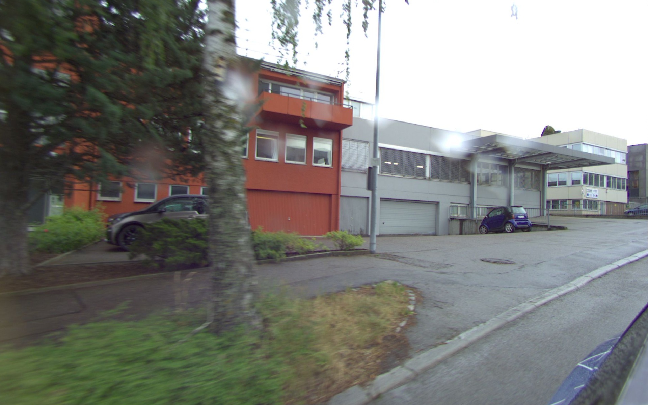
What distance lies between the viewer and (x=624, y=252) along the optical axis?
940cm

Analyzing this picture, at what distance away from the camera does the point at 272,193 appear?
19.2 metres

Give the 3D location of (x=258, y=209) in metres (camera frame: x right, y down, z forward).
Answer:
(-3.43, 0.58, 18.82)

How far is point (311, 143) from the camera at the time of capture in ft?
66.0

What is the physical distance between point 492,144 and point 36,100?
2626 centimetres

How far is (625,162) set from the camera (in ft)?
139

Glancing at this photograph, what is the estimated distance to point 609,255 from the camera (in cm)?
874

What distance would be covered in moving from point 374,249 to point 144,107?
19.7ft

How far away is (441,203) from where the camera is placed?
25.4 metres

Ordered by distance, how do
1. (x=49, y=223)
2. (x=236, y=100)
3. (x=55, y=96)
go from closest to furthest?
(x=236, y=100) < (x=55, y=96) < (x=49, y=223)

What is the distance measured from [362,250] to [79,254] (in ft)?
22.5

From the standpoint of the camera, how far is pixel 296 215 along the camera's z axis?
19802 millimetres

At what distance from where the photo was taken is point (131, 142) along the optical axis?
5558mm

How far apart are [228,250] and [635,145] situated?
61.6m

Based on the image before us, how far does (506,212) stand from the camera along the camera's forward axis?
19.1 m

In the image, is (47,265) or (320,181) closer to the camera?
(47,265)

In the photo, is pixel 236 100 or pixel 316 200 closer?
pixel 236 100

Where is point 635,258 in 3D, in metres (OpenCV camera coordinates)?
(8.13, 1.48, 8.62)

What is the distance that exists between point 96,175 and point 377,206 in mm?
19506

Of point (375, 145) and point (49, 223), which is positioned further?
point (375, 145)

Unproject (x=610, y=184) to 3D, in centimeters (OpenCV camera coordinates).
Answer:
(3536, -161, 4080)

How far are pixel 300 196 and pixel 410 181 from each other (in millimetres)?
8767

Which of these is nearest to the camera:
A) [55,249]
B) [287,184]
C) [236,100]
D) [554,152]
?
[236,100]
